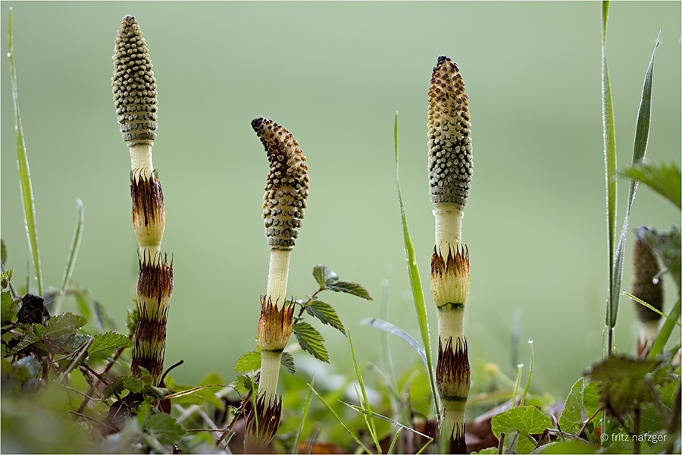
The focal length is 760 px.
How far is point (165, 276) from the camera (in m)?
0.353
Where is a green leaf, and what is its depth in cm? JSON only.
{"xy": [416, 280], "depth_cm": 34.8}
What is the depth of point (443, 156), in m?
0.331
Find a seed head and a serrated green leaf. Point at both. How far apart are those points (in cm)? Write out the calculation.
Seed head: pixel (449, 136), depth ≈ 33.0 cm
Serrated green leaf: pixel (573, 409), depth ≈ 34.8 cm
Gap in the image plane ≈ 13.6 cm
Depth gap = 34.8 - 33.0 = 1.8 cm
Total distance = sqrt(gap in the image plane^2 + depth gap^2) = sqrt(13.6^2 + 1.8^2) = 13.7 cm
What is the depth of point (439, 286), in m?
0.336
